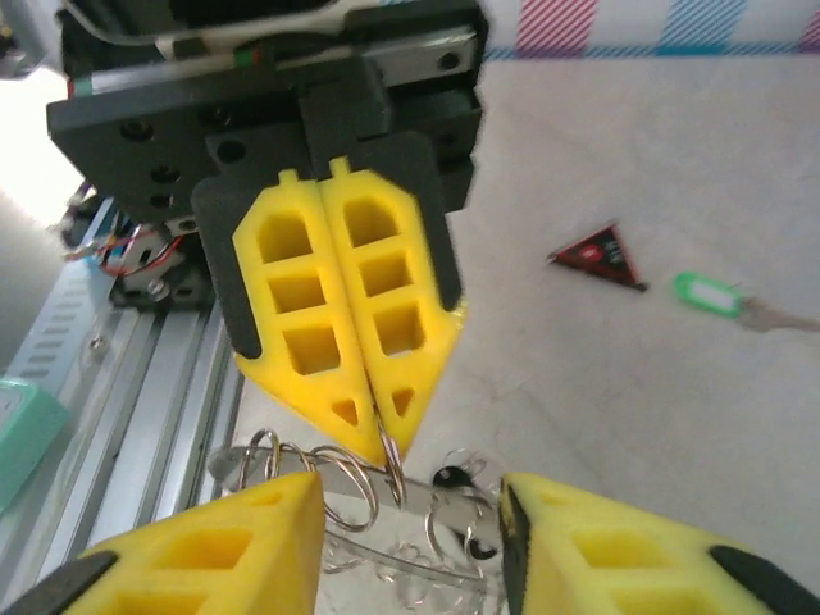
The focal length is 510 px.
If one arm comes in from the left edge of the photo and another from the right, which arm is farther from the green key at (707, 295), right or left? Left.
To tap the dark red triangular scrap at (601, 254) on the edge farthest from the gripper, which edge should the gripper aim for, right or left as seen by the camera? Right.
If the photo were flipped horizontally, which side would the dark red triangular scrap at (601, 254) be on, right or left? Left.
